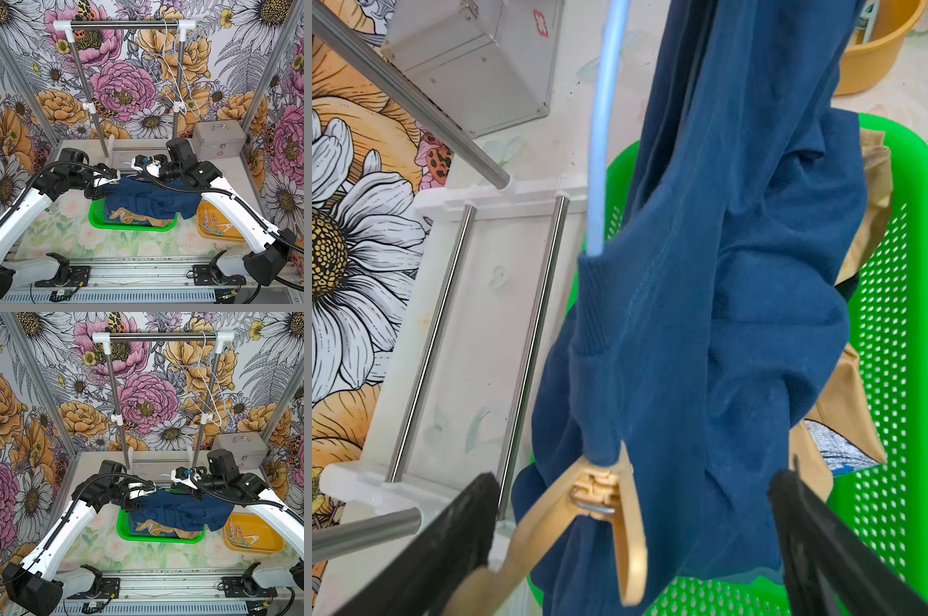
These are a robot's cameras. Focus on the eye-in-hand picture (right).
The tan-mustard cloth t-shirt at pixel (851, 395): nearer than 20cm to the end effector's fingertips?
Yep

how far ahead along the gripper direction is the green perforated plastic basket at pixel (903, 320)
0.130m

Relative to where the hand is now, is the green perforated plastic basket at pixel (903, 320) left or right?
Right

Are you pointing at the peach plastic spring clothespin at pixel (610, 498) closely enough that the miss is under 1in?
Yep

